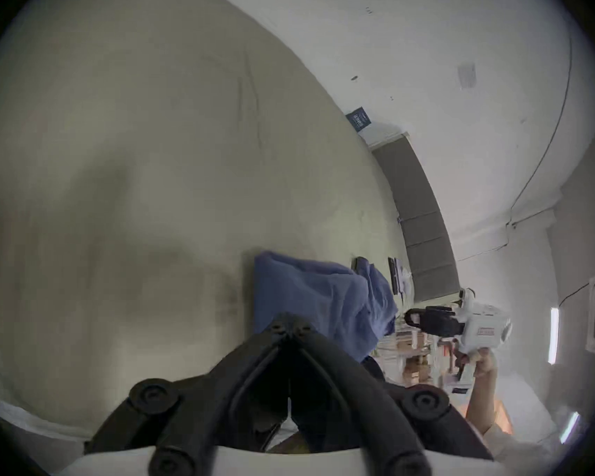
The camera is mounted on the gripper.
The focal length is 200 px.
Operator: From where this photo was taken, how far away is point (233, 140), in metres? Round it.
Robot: Depth: 0.20 m.
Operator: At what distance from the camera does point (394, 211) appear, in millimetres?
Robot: I'd estimate 1089 mm.
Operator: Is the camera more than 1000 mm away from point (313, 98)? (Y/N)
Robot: N
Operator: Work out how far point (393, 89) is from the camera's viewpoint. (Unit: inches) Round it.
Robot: 37 in or so.
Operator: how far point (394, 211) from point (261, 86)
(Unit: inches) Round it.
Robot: I get 41 in.
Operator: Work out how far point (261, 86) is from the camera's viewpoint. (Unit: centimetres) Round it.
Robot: Point (261, 86) sits about 28 cm away.
